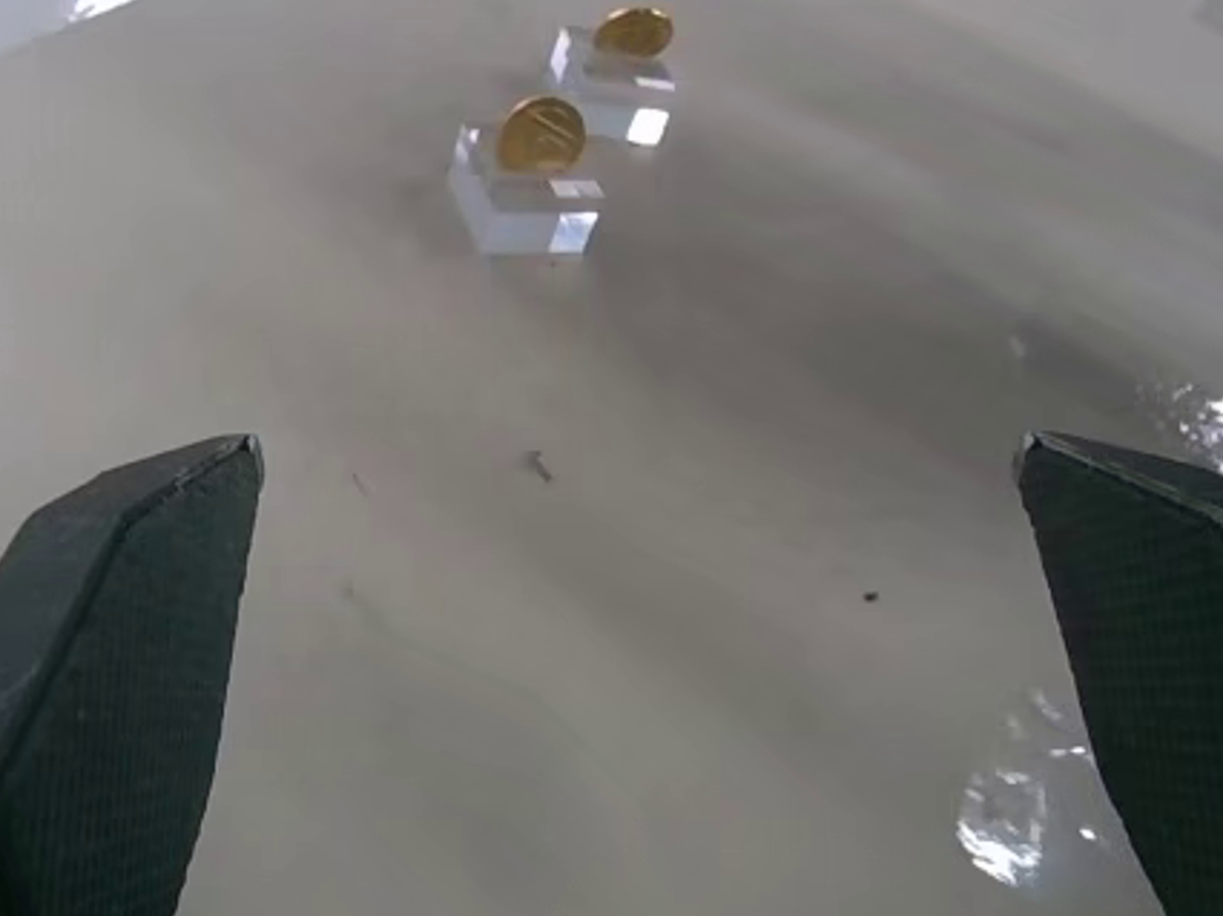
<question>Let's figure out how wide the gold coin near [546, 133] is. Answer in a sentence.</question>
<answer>I'd say 2.0 cm.</answer>
